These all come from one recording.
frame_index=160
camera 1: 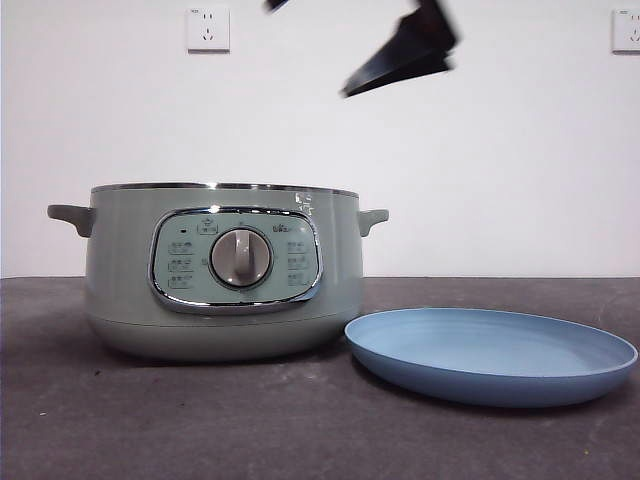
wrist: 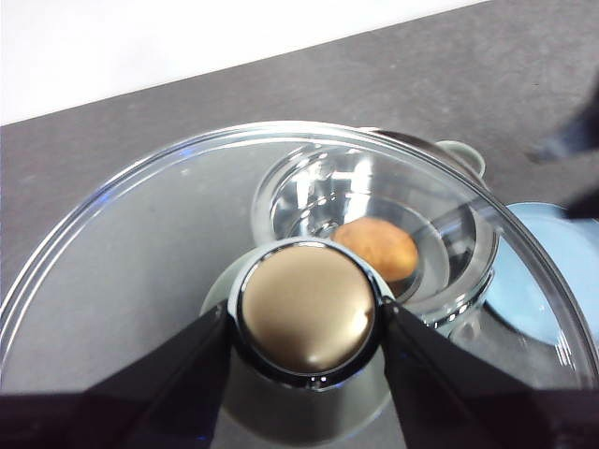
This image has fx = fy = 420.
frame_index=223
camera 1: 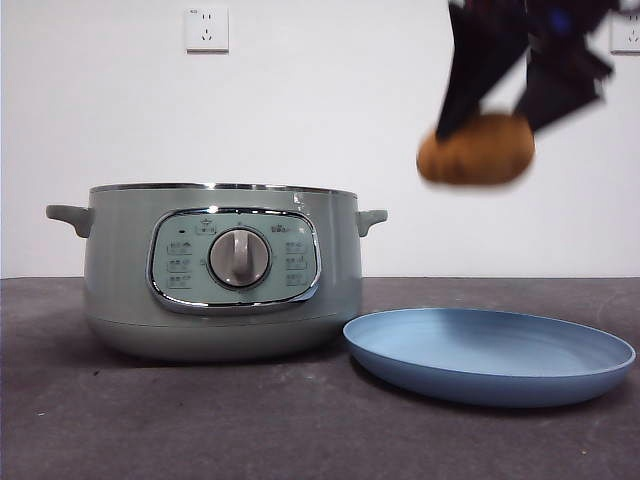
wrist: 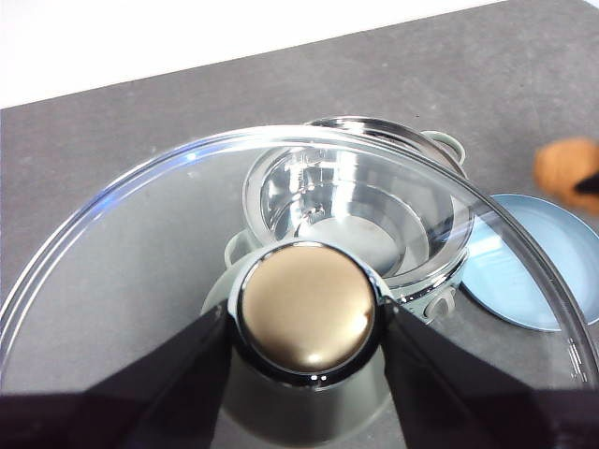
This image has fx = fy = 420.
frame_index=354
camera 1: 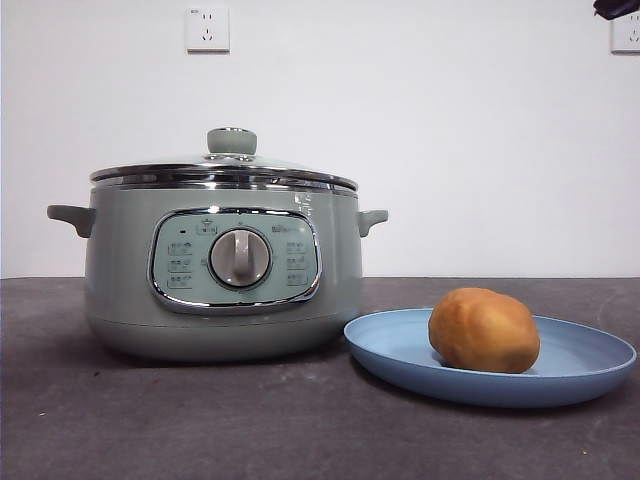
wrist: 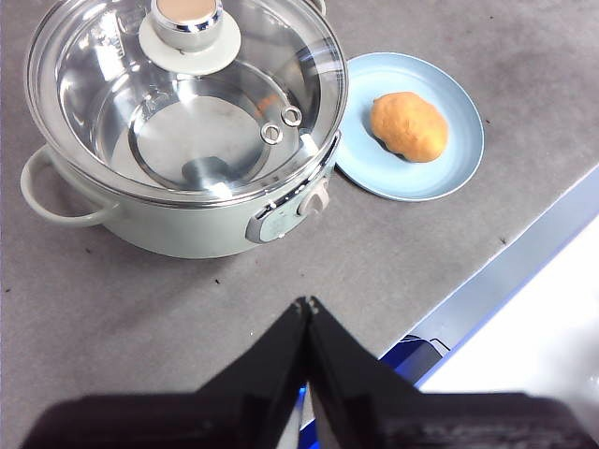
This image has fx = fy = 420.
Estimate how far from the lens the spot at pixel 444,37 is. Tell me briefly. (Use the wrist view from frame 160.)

86.9 cm or so.

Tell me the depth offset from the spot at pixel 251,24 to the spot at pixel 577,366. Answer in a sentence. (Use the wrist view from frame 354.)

I'd say 8.0 cm.

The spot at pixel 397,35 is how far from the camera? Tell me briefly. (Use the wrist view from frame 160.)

Estimated at 88.1 cm.

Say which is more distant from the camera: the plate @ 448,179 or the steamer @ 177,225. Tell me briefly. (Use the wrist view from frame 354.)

the plate

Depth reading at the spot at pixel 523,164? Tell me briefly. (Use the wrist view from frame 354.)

Approximately 52.2 cm.

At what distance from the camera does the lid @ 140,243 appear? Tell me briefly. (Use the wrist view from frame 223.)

Roughly 56.0 cm.

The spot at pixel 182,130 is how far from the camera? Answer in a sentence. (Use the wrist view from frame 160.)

It's roughly 71.5 cm from the lens.

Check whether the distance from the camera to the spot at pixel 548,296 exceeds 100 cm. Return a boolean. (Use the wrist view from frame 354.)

false

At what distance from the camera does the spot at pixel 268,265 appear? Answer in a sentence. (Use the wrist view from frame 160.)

I'd say 11.7 cm.

